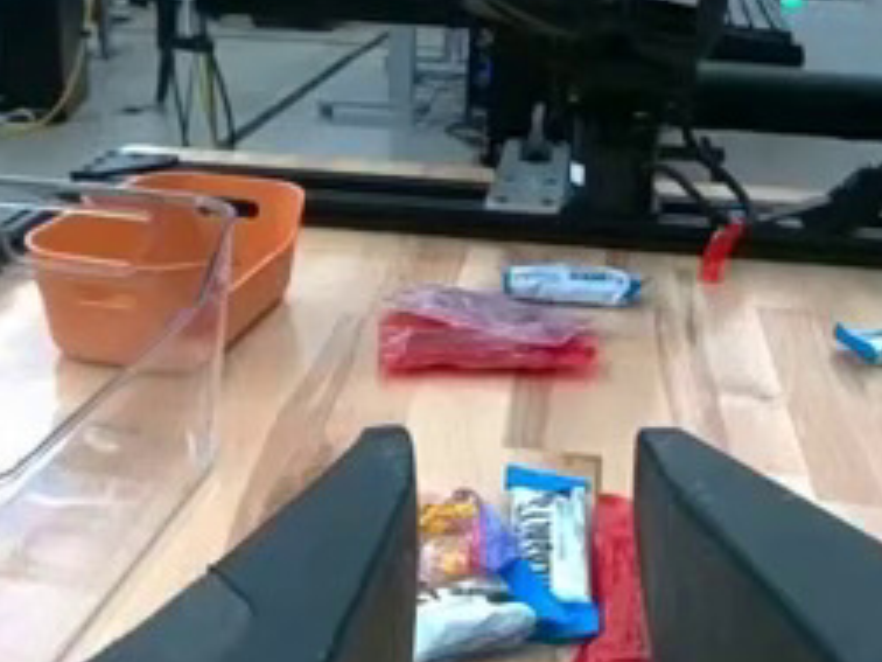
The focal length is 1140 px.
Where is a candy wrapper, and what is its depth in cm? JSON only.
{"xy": [453, 331], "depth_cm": 60.1}
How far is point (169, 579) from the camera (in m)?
0.40
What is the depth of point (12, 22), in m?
4.55
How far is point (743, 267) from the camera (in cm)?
72.4
